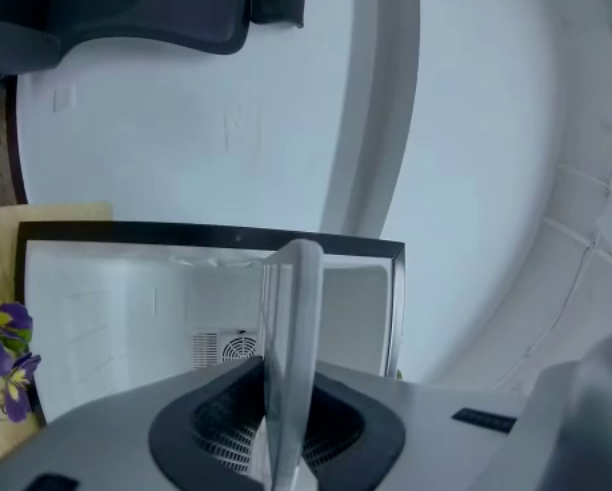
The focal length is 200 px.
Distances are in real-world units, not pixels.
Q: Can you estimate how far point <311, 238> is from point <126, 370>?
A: 16.4 inches.
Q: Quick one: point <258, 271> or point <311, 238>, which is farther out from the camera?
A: Point <258, 271>.
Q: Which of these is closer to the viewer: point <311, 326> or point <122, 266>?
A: Point <311, 326>.
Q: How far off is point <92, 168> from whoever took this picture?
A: 16.2 inches.
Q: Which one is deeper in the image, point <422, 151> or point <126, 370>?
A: Point <422, 151>.
